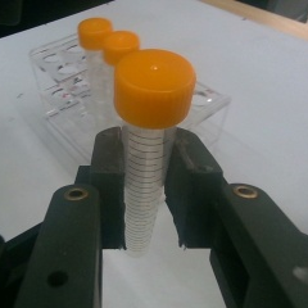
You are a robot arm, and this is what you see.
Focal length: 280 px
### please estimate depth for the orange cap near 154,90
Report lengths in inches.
2.3

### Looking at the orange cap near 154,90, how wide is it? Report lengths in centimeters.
1.8

